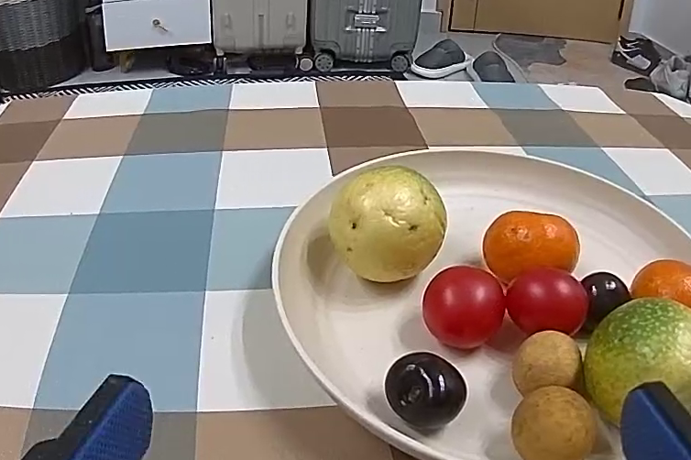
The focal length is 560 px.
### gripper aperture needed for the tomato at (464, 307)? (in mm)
About 37 millimetres.

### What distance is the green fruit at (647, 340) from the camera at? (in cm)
About 18.8 centimetres.

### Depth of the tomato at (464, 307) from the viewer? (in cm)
About 23.9 centimetres.

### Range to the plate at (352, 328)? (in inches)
About 10.1 inches.

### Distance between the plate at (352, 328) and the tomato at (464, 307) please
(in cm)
About 5.4 centimetres.

